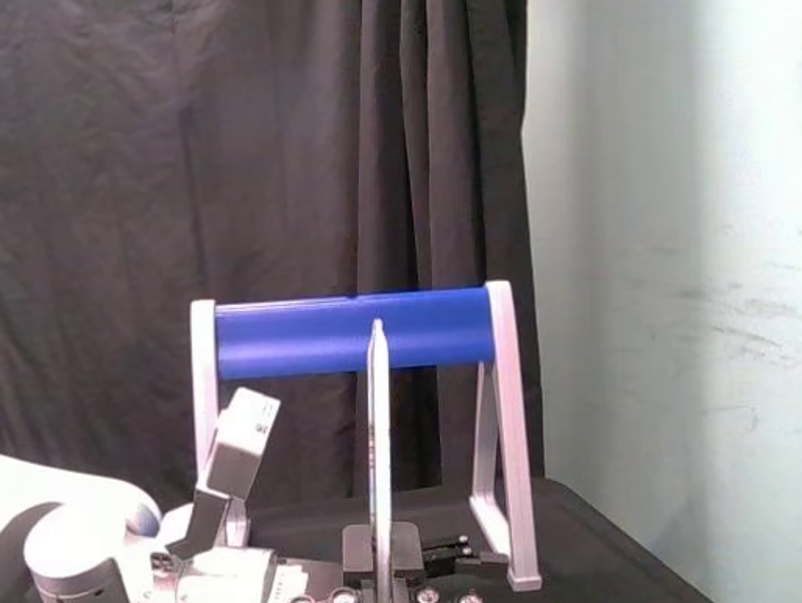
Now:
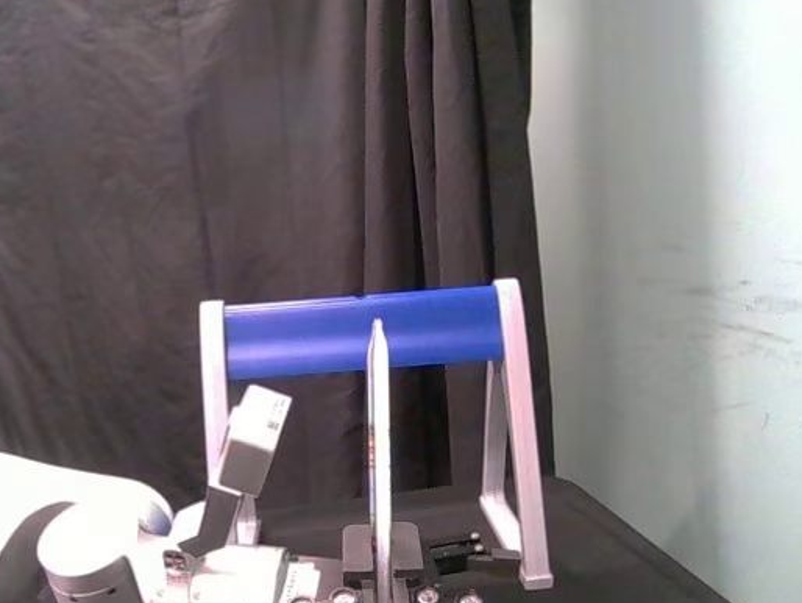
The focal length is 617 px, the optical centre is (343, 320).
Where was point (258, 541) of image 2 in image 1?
[247, 542]
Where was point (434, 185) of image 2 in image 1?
[428, 185]
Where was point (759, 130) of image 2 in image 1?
[751, 135]
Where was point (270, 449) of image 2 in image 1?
[258, 452]
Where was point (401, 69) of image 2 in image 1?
[396, 68]
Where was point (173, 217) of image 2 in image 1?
[166, 214]
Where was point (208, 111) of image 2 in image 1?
[202, 108]
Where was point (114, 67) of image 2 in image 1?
[108, 62]
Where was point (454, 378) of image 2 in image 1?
[445, 379]
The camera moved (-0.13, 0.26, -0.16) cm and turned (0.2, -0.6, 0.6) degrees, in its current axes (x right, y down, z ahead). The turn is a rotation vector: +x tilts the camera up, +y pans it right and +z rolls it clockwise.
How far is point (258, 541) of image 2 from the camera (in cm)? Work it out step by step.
In image 1: (247, 542)
Lens distortion: small
Corrected for the turn = (247, 542) rotated by (-0.2, 0.6, -0.6) degrees = (256, 545)
Shift in y = 545 − 541 = 4 px, too small to triangulate
Depth by eye ≈ 68.1 cm
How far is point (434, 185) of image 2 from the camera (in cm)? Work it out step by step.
In image 1: (428, 185)
Lens distortion: small
Corrected for the turn = (428, 185) rotated by (-0.2, 0.6, -0.6) degrees = (433, 186)
Shift in x = 433 − 434 = -1 px, too small to triangulate
Depth by eye ≈ 96.5 cm
